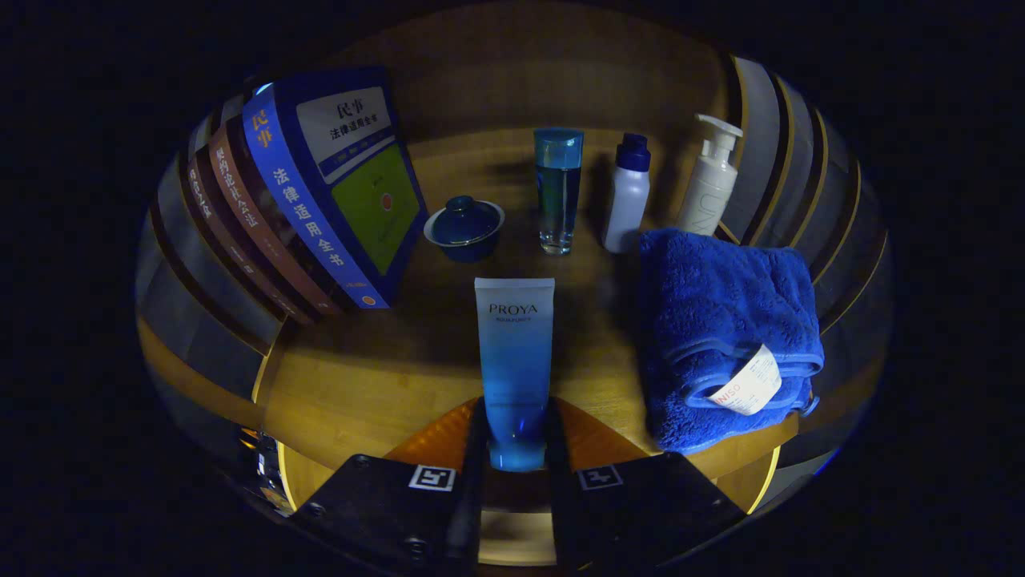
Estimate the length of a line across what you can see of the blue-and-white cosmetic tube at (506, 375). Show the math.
Real size: about 3.1 cm
Opposite edges: (482, 375), (549, 375)
Size in the image = 549 - 482 = 67 px
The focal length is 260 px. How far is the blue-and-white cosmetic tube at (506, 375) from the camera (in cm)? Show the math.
Depth = focal length * real size / size in the image = 260 * 3.1 / 67 = 12.0 cm
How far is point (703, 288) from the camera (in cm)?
11.9
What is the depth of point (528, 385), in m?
0.115
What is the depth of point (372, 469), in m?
0.056
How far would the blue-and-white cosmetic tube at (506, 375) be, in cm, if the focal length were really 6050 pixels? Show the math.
Depth = focal length * real size / size in the image = 6050 * 3.1 / 67 = 279.9 cm
